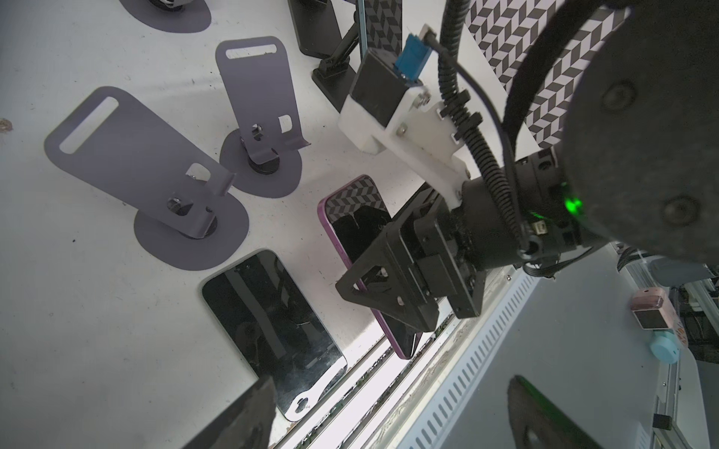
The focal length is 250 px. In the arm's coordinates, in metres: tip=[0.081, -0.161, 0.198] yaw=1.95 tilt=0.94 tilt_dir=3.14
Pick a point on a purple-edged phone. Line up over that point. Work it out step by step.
Purple-edged phone: pixel (353, 212)
Going straight down, the gripper lands at: (295, 361)
Offset right in the image ≈ 0.013 m
Offset up in the image ≈ 0.106 m
Image right, in the arm's axes = (cos(yaw), sin(yaw)) = (cos(1.95), sin(1.95)) = (-0.370, 0.929)
Image up, in the arm's axes = (-sin(yaw), cos(yaw)) = (-0.929, -0.370)
Move = offset right × image right + offset up × image up = 0.013 × (-0.370, 0.929) + 0.106 × (-0.929, -0.370) = (-0.103, -0.027) m
New position = tip + move = (0.081, -0.161) + (-0.103, -0.027) = (-0.022, -0.188) m
Length of the move = √((-0.103)² + (-0.027)²) = 0.106 m
Lined up before moving (within 0.02 m)? 0.106 ≥ 0.02, so no
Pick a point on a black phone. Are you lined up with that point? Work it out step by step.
Black phone: pixel (255, 300)
Going straight down, the gripper lands at: (295, 361)
Offset right in the image ≈ -0.044 m
Offset up in the image ≈ 0.052 m
Image right, in the arm's axes = (cos(yaw), sin(yaw)) = (cos(1.95), sin(1.95)) = (-0.370, 0.929)
Image up, in the arm's axes = (-sin(yaw), cos(yaw)) = (-0.929, -0.370)
Move = offset right × image right + offset up × image up = -0.044 × (-0.370, 0.929) + 0.052 × (-0.929, -0.370) = (-0.032, -0.060) m
New position = tip + move = (0.081, -0.161) + (-0.032, -0.060) = (0.049, -0.221) m
Length of the move = √((-0.032)² + (-0.060)²) = 0.068 m
Lined up (within 0.02 m)? 0.068 ≥ 0.02, so no
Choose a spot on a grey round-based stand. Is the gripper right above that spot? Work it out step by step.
Grey round-based stand: pixel (191, 19)
Going straight down, the gripper lands at: (295, 361)
Offset right in the image ≈ -0.166 m
Offset up in the image ≈ 0.354 m
Image right, in the arm's axes = (cos(yaw), sin(yaw)) = (cos(1.95), sin(1.95)) = (-0.370, 0.929)
Image up, in the arm's axes = (-sin(yaw), cos(yaw)) = (-0.929, -0.370)
Move = offset right × image right + offset up × image up = -0.166 × (-0.370, 0.929) + 0.354 × (-0.929, -0.370) = (-0.267, -0.285) m
New position = tip + move = (0.081, -0.161) + (-0.267, -0.285) = (-0.186, -0.446) m
Length of the move = √((-0.267)² + (-0.285)²) = 0.391 m
Lined up (within 0.02 m)? 0.391 ≥ 0.02, so no
